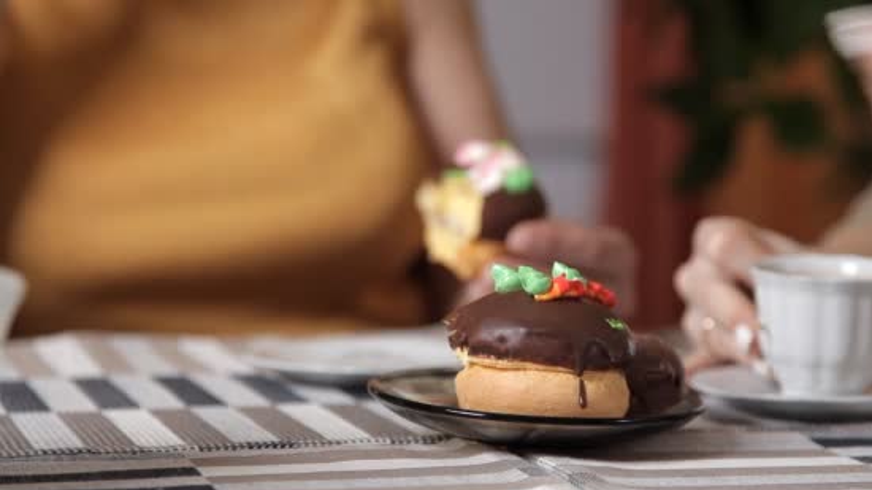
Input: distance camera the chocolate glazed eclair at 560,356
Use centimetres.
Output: 93.4 cm
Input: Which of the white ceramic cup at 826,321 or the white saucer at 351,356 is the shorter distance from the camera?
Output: the white ceramic cup
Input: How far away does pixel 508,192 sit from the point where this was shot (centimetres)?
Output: 130.3 cm
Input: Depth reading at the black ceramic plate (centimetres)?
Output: 93.2 cm
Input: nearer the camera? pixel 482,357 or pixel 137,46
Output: pixel 482,357
